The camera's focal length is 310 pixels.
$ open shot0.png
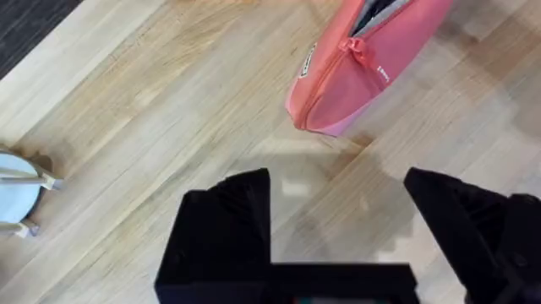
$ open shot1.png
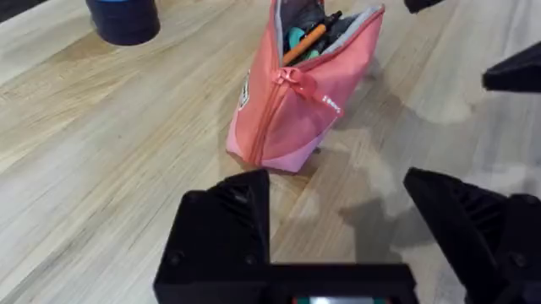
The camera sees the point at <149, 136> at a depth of 30.7 cm.
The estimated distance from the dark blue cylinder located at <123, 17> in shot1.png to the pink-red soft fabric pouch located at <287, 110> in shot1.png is 23.2 cm.
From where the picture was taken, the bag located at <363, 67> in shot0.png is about 29.5 cm away.
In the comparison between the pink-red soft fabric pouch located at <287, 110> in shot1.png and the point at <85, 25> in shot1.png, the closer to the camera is the pink-red soft fabric pouch located at <287, 110> in shot1.png.
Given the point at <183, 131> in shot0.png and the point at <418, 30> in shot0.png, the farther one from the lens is the point at <183, 131> in shot0.png.
